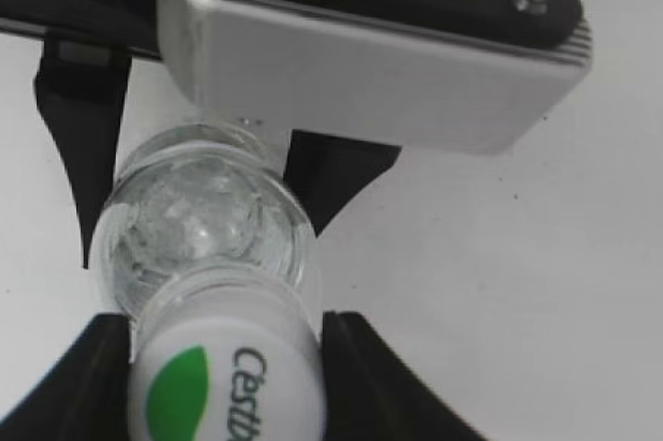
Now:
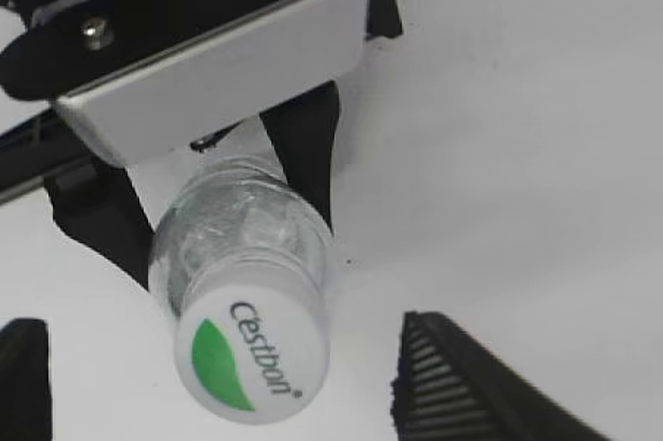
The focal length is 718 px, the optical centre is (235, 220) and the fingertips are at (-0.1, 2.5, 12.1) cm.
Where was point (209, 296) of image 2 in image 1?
[216, 320]
